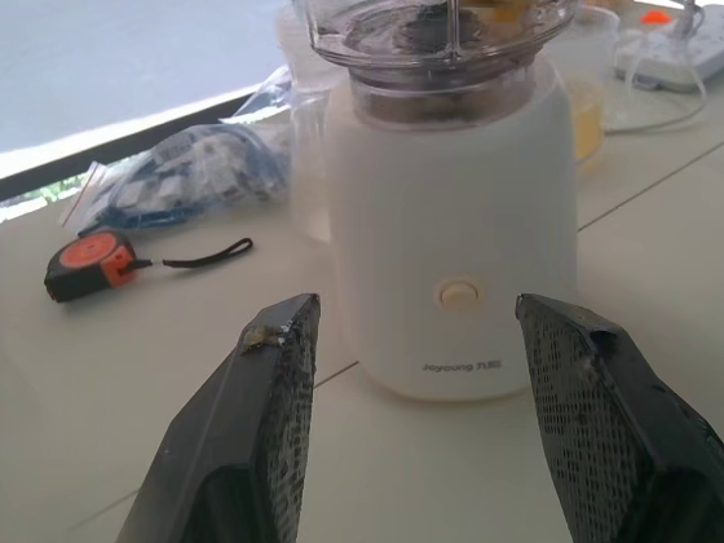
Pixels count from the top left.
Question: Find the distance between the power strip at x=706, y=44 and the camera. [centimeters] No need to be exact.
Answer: It's 48 cm away.

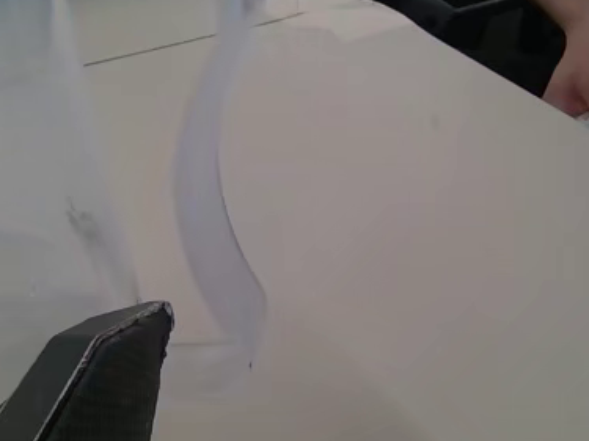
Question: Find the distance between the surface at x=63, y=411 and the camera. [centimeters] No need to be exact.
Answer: It's 6 cm away.

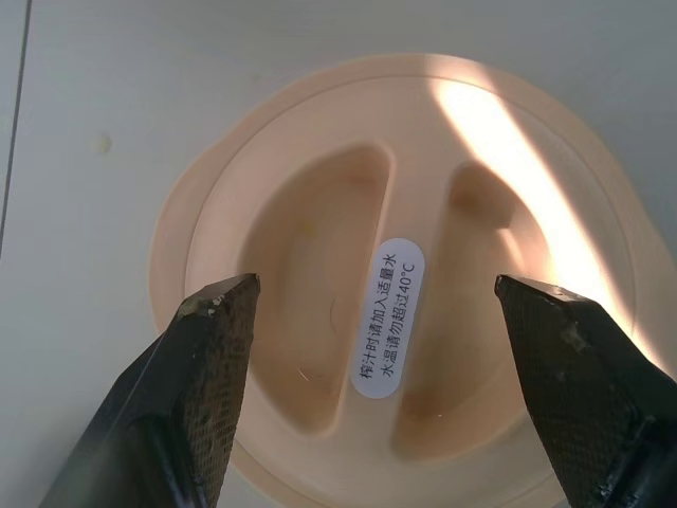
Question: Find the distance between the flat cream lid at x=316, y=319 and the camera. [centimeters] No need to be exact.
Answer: It's 13 cm away.

